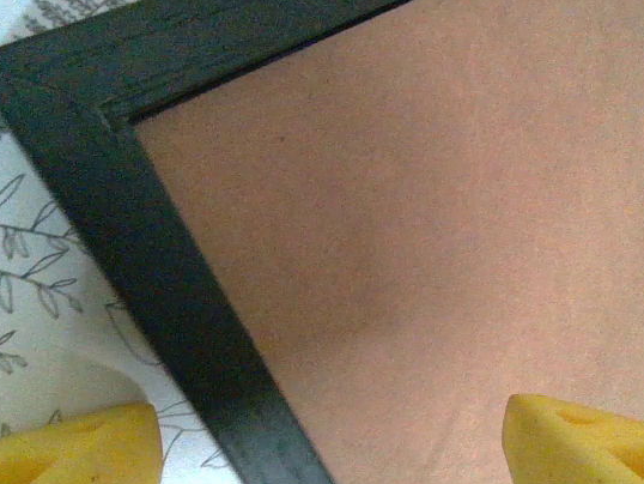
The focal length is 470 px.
Give me the range from the camera to the spot at pixel x=423, y=79. Measure in millimeters. About 123 mm.
The spot at pixel x=431, y=394 vs the spot at pixel x=613, y=10, which is nearer the lens? The spot at pixel x=431, y=394.
Checking: how far is the spot at pixel x=80, y=400 from my camera right now (millimeters)? About 86 mm.
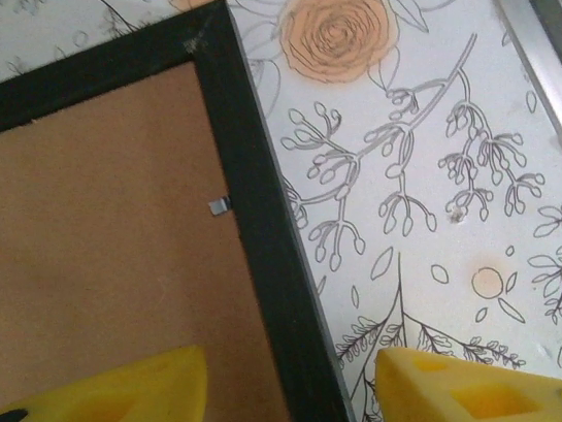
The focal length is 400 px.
Give me the range from the camera to the spot at pixel x=144, y=204. Measure in millimeters. About 136 mm.
Checking: how far is the spot at pixel x=409, y=129 from my camera right now (millimeters)? About 128 mm.
